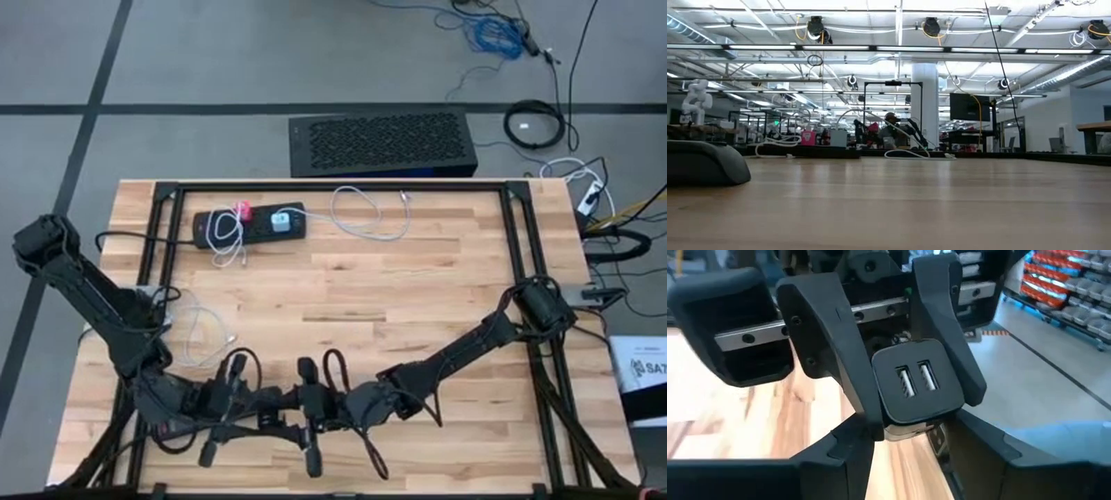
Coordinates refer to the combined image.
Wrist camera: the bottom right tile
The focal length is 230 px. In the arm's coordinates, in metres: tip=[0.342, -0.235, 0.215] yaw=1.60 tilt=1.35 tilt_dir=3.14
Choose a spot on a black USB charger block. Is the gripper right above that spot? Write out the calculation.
Black USB charger block: pixel (917, 389)
Going straight down, the gripper lands at: (911, 416)
Offset right in the image ≈ -0.004 m
Offset up in the image ≈ -0.015 m (measured parallel to the ground, though from here the point appears above the landing spot)
Image right, in the arm's axes = (cos(yaw), sin(yaw)) = (cos(1.60), sin(1.60)) = (-0.029, 1.000)
Image up, in the arm's axes = (-sin(yaw), cos(yaw)) = (-1.000, -0.029)
Move = offset right × image right + offset up × image up = -0.004 × (-0.029, 1.000) + (-0.015) × (-1.000, -0.029) = (0.015, -0.004) m
Target = tip + move = (0.342, -0.235) + (0.015, -0.004) = (0.357, -0.239) m
Distance to move = √(0.015² + (-0.004)²) = 0.016 m
Lined up (within 0.02 m)? 0.016 < 0.02, so yes
